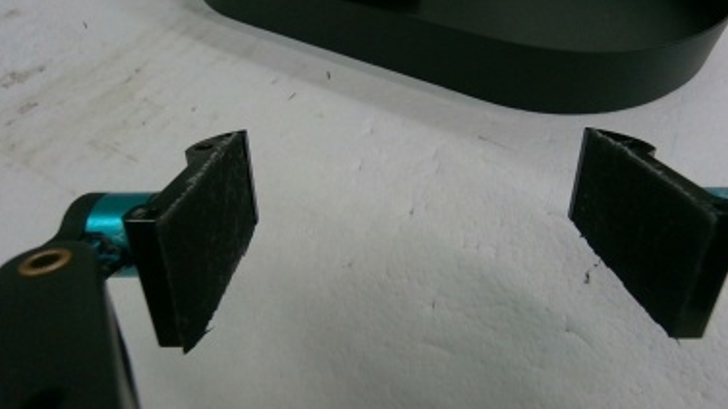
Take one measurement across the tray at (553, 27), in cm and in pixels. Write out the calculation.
Physical size ~ 19.5 cm
Edge pixels: (267, 29), (723, 29)
Apparent size = 723 - 267 = 456 px
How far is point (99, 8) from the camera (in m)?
0.249
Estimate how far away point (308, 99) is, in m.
0.183
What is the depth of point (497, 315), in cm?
11.9
